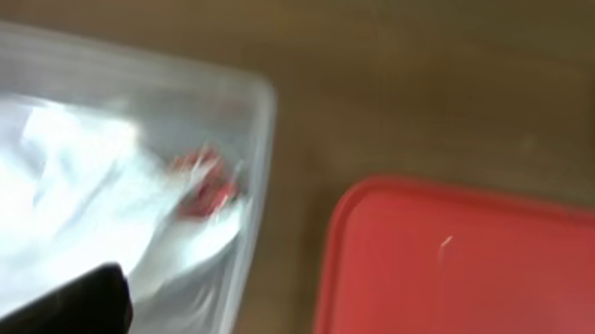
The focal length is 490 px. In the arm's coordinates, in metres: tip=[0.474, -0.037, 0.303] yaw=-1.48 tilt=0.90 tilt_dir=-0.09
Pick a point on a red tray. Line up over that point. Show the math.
Red tray: pixel (466, 268)
Where the gripper would land: (280, 323)
Gap right in the picture ≈ 0.156 m
Gap up in the picture ≈ 0.045 m
Picture right, in the arm's axes = (cos(yaw), sin(yaw)) = (cos(-1.48), sin(-1.48)) = (0.091, -0.996)
Picture up, in the arm's axes = (-sin(yaw), cos(yaw)) = (0.996, 0.091)
Move = gap right * picture right + gap up * picture up = 0.156 * (0.091, -0.996) + 0.045 * (0.996, 0.091) = (0.059, -0.151) m
Goal = tip + move = (0.474, -0.037) + (0.059, -0.151) = (0.533, -0.188) m
Length of the move = sqrt(0.059^2 + (-0.151)^2) = 0.162 m
Lined up before the move (within 0.02 m)? 0.162 >= 0.02, so no
